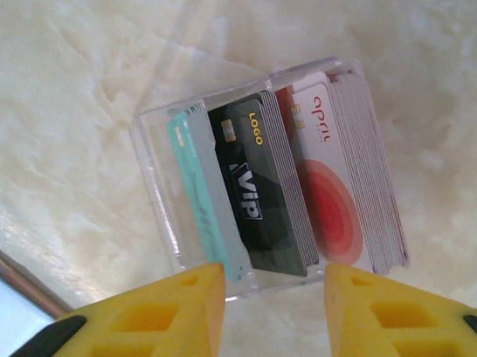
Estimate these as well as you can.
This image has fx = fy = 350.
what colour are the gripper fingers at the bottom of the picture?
the gripper fingers are yellow.
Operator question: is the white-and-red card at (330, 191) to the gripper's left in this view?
no
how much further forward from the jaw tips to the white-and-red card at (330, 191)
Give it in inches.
Looks like 2.4 inches.
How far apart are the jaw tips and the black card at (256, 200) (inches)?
I'd put it at 3.2 inches.
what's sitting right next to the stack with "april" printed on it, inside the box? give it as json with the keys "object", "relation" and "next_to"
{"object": "stack of vip cards", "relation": "next to", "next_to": "stack of april cards"}
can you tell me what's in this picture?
a clear plastic box holding three stacks of cards sits on a cream marble-look surface, with two yellow gripper fingers reaching in from the bottom.
